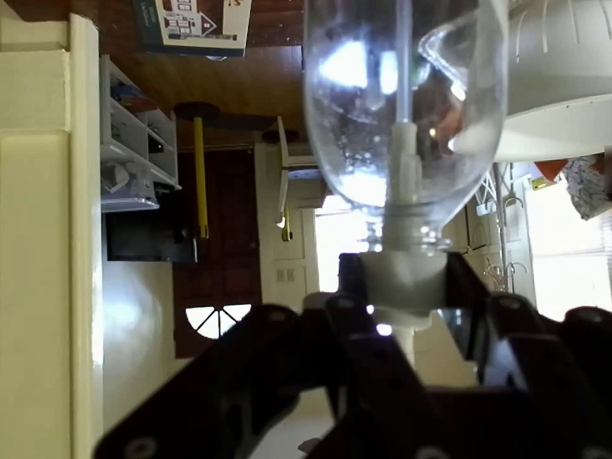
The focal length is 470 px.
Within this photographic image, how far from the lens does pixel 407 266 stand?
147 mm

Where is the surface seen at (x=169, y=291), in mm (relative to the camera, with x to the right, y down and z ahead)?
(-1306, 595, 4487)

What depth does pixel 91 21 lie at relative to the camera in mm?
544

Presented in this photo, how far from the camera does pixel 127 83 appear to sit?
2866mm

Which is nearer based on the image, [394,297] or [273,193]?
[394,297]

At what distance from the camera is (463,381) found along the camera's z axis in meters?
4.458

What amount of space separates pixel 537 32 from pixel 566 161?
272.3cm

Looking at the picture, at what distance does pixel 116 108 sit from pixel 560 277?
3.165 metres

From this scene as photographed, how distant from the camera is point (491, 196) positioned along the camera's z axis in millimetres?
4086

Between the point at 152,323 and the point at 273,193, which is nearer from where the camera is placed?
the point at 152,323

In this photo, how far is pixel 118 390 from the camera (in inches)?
129.13

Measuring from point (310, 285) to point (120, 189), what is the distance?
231.8 cm

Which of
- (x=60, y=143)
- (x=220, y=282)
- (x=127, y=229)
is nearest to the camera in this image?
(x=60, y=143)

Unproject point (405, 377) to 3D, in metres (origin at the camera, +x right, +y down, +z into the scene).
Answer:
(0.019, 0.029, 0.090)

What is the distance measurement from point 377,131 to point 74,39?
51.2cm

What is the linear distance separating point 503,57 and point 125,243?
3.384 meters

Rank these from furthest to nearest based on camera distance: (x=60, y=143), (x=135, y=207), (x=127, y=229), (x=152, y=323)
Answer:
(x=152, y=323)
(x=127, y=229)
(x=135, y=207)
(x=60, y=143)

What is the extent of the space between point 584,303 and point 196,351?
3.305m

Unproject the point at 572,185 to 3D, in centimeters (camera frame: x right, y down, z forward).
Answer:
(157.7, -25.8, 274.2)

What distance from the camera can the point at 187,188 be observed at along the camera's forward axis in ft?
12.822

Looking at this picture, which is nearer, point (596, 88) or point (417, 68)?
point (417, 68)

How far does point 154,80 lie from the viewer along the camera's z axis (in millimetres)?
3100

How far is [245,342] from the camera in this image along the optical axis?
0.355 ft
